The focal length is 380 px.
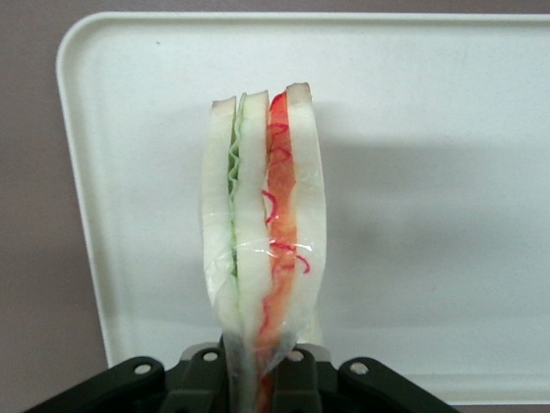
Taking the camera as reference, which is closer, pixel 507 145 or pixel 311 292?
pixel 311 292

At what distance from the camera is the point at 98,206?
0.814ft

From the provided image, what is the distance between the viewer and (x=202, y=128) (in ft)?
0.762

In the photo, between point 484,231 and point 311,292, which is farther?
point 484,231

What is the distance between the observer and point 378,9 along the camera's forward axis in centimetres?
20.9

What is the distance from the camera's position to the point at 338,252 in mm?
253

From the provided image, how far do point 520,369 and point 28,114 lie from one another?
1.255 feet

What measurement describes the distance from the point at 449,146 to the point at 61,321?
292mm

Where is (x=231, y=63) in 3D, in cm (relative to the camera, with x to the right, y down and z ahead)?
(-2.5, -8.2, 22.0)

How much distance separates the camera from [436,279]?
258 mm

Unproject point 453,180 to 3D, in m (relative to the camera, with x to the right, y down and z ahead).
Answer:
(0.113, -0.016, 0.236)

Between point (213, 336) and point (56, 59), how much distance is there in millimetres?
204

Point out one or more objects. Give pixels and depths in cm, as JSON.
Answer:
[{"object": "tray", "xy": [448, 190], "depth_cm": 23.8}, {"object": "sandwich", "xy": [265, 223], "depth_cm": 15.3}]

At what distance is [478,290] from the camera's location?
26.0 cm

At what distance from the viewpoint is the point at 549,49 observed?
21.0 centimetres

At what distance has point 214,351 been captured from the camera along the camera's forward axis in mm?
121

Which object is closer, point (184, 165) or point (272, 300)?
point (272, 300)

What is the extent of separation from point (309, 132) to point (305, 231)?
0.154 feet
